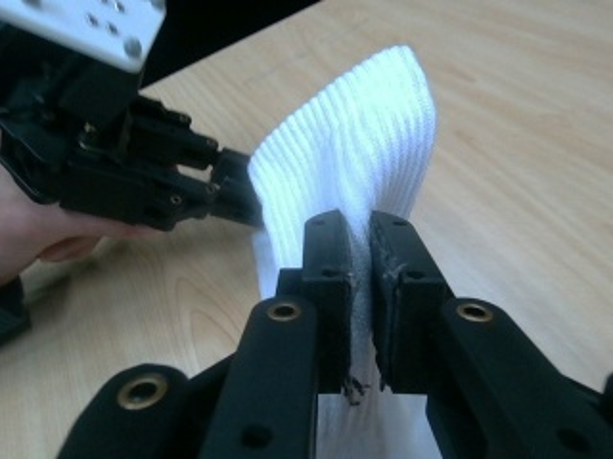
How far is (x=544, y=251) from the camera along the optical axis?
234 millimetres

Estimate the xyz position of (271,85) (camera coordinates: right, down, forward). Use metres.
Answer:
(-0.033, -0.136, 0.392)

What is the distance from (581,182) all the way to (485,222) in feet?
0.223

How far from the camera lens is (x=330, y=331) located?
3.08 inches

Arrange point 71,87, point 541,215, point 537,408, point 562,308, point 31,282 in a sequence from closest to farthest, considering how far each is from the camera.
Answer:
point 537,408
point 71,87
point 562,308
point 541,215
point 31,282

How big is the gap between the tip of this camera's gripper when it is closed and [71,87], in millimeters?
138

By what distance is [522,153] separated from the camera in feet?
0.920

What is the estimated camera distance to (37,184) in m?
0.191

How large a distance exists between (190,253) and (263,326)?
230 mm

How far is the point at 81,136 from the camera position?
0.626ft

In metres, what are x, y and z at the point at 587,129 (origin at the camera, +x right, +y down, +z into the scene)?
(0.195, -0.070, 0.283)

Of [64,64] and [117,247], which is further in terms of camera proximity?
[117,247]

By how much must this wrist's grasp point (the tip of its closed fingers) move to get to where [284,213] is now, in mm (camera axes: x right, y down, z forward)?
(-17, -11, 13)

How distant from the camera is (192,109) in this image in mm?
394

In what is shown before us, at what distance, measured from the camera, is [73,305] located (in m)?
0.278

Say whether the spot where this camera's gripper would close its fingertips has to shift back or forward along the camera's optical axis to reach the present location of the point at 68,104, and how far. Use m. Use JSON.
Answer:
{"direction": "forward", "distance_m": 0.064}

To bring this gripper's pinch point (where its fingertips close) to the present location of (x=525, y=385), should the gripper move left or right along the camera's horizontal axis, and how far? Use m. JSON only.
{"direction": "right", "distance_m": 0.018}

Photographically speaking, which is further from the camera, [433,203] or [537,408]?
[433,203]

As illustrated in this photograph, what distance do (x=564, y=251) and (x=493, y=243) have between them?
0.038 meters

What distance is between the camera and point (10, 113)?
0.186m

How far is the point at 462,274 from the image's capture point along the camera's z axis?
0.236 meters

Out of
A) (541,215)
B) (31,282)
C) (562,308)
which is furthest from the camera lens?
(31,282)

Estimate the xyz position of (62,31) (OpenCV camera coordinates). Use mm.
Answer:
(-82, -67, 141)

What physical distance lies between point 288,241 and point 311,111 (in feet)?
0.128

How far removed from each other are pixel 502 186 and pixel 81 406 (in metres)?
0.286

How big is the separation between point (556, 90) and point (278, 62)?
9.76 inches

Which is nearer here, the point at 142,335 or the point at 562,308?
the point at 562,308
